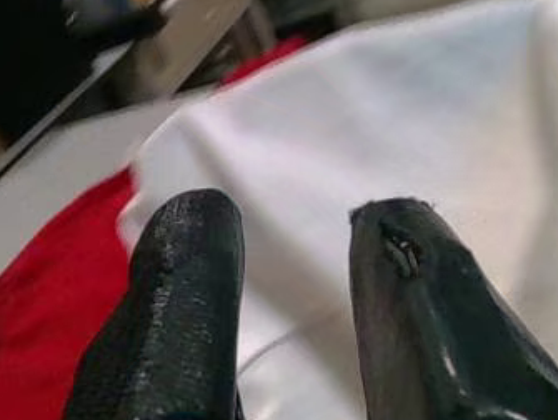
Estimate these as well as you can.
> Work out how far the spot at (160,234) is from the camera's viewpoint. I need it in centimetres.
8.1 centimetres
> Is the spot at (462,339) nearer the camera than the spot at (4,144), or is it the reverse?
The spot at (462,339)
> Can you measure the spot at (120,410) to the spot at (462,339) (centimetres)?
3.2 centimetres
> Give me the depth of the spot at (397,312). I need it in centimetres.
7.4 centimetres
> For my depth test, please say which of the spot at (358,277) and the spot at (120,410) is the farther object.
The spot at (358,277)
